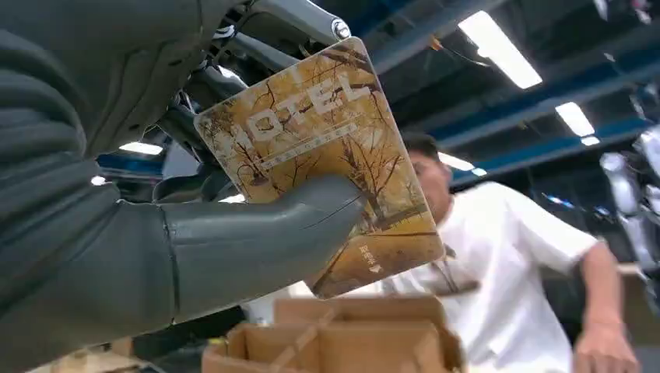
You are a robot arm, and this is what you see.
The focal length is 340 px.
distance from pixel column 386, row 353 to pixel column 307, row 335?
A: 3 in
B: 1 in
A
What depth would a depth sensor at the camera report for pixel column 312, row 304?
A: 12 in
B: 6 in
A
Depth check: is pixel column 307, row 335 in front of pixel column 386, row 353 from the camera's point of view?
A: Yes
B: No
B
